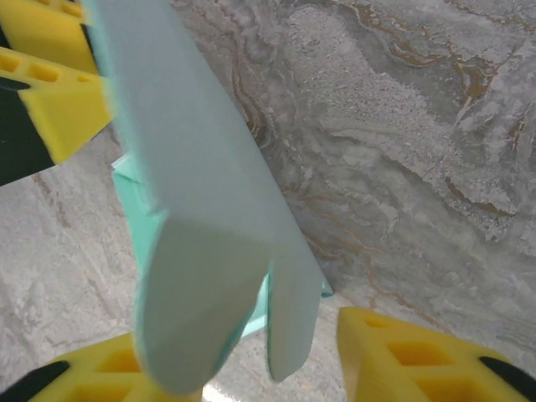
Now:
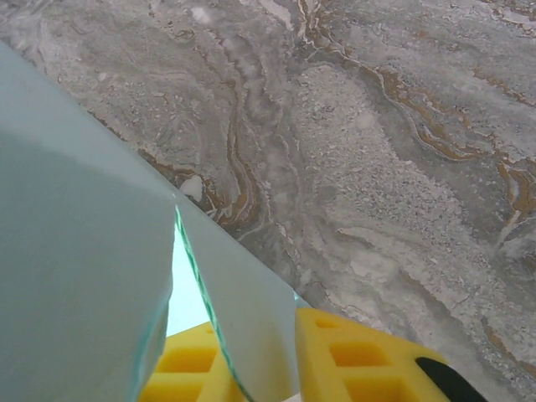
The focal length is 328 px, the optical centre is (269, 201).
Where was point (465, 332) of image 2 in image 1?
[434, 190]
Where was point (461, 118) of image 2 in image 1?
[424, 33]
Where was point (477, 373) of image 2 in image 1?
[444, 216]
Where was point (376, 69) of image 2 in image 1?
[352, 4]
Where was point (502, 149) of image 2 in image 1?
[457, 52]
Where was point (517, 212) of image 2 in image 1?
[470, 97]
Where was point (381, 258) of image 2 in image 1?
[367, 149]
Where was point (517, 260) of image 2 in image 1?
[471, 132]
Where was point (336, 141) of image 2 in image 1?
[323, 66]
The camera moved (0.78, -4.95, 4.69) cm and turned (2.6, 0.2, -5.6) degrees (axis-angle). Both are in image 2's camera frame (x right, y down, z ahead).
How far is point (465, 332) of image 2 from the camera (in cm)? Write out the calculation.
In image 1: (434, 190)
Lens distortion: small
Without the rotation = (434, 190) rotated by (-2.6, -0.2, 5.6) degrees = (432, 221)
Disparity in y = 221 - 332 = -111 px
Pixels from centre = 221 - 201 = 20 px
Depth = (focal length · move down - pixels from centre · move ahead) / disparity = (328 · (-4.95) - 20 · 4.69) / (-111) = (-1623.6 - 93.8) / (-111) = -1717.4 / (-111) = 15.5 cm
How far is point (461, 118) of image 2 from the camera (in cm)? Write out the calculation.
In image 1: (424, 33)
Lens distortion: small
Without the rotation = (424, 33) rotated by (-2.6, -0.2, 5.6) degrees = (434, 67)
Disparity in y = 67 - 118 = -51 px
Pixels from centre = 67 - 201 = -134 px
Depth = (focal length · move down - pixels from centre · move ahead) / disparity = (328 · (-4.95) - (-134) · 4.69) / (-51) = (-1623.6 - (-628.46)) / (-51) = -995.14 / (-51) = 19.5 cm
